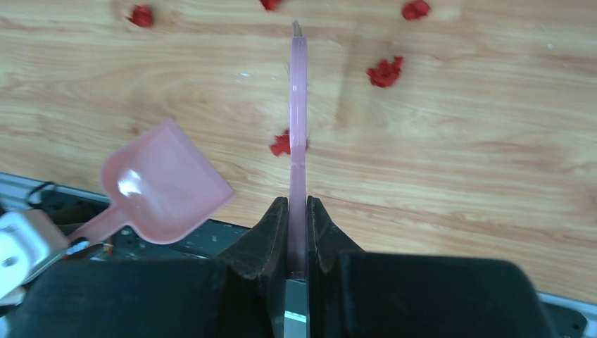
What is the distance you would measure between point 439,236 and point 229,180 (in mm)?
284

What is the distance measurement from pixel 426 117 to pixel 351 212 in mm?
146

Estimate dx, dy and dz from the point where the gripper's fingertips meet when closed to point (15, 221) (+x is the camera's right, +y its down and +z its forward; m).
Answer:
(-0.183, 0.018, 0.052)

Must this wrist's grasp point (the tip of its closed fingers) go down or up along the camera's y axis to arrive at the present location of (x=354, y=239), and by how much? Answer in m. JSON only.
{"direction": "down", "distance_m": 0.077}

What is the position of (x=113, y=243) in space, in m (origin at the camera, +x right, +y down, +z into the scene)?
(-0.307, 0.128, 0.506)

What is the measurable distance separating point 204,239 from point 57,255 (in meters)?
0.247

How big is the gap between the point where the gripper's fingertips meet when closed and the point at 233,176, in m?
0.287

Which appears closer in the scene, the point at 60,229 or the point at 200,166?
the point at 60,229

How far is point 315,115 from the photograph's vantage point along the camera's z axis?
37.6cm

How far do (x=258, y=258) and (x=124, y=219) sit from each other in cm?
33.2

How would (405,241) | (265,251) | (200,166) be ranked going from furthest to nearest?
(200,166) → (405,241) → (265,251)

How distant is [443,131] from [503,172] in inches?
3.14

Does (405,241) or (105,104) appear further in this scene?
(105,104)

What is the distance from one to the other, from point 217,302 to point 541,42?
394 millimetres

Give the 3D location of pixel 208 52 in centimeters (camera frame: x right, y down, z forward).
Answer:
(-11.3, -15.0, 39.3)

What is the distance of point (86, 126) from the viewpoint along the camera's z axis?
1.550 feet

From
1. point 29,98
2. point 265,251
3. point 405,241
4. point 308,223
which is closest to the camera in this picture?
point 265,251

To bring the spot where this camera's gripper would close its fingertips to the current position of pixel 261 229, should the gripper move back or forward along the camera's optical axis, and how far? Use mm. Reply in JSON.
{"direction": "back", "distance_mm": 50}

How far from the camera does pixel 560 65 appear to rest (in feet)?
0.983

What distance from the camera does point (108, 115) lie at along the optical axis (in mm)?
457

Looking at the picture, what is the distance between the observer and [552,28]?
29.5 centimetres

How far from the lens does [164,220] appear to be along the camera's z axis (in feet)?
1.195

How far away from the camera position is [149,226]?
35.7 centimetres

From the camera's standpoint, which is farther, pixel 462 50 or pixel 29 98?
pixel 29 98

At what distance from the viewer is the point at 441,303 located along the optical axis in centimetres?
3.0

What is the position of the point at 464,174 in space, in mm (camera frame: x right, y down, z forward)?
(195, 8, 345)

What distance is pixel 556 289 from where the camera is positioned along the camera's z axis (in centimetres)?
34.8
